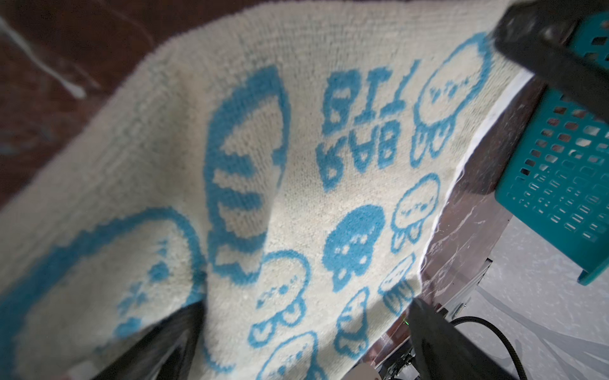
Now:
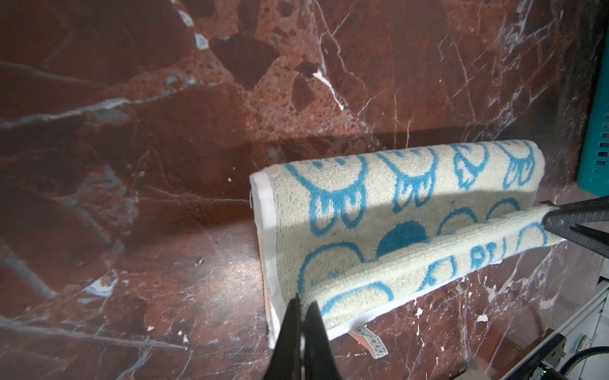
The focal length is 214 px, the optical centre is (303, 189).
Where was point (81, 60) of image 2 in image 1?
out of view
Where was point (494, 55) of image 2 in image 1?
hidden
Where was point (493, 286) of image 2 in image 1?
hidden
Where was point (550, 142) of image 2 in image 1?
[485, 154]
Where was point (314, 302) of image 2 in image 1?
moved
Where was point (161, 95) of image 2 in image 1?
out of view
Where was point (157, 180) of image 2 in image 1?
out of view
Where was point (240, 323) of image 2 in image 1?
out of view
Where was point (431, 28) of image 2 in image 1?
out of view
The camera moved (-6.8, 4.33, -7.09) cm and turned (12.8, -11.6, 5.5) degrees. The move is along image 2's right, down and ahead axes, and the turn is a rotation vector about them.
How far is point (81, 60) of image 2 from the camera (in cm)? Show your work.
Same point in image 1: out of view, so can't triangulate
Depth ≈ 8.6 cm
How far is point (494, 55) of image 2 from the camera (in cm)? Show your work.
Same point in image 1: hidden, so can't triangulate
Depth ≈ 17.8 cm
